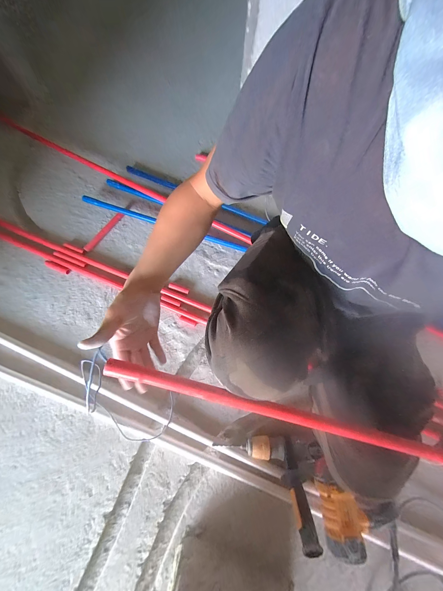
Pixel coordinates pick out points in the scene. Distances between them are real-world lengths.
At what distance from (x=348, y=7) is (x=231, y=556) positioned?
3.089 ft

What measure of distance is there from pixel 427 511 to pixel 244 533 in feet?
1.693

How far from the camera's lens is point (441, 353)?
0.738 metres

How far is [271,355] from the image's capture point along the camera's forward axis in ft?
0.877

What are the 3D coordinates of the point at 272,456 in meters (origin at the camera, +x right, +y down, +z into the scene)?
(0.136, 0.433, 0.587)

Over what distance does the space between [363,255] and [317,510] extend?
0.719m

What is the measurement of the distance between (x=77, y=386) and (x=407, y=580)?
1.017 meters

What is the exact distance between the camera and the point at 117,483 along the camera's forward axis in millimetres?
612

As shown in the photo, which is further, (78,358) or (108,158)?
(108,158)

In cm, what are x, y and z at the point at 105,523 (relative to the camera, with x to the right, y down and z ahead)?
(-31.5, 61.5, 59.1)

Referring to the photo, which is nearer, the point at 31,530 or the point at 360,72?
the point at 360,72

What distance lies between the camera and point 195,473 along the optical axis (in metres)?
0.643

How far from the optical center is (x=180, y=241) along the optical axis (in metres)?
0.419

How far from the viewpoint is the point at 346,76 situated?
154 millimetres

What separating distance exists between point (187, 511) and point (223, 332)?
24.98 inches

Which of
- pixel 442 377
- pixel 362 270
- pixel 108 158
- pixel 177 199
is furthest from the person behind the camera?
pixel 108 158

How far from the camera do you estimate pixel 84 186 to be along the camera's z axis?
32.98 inches

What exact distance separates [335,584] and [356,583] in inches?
2.32

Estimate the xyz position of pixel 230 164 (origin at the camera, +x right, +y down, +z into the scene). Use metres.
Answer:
(0.012, -0.163, 0.273)

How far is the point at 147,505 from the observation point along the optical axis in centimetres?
60.4

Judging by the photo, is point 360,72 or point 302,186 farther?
point 302,186

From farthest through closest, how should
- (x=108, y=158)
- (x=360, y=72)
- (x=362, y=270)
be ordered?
(x=108, y=158)
(x=362, y=270)
(x=360, y=72)

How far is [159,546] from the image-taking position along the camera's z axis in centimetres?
59.7
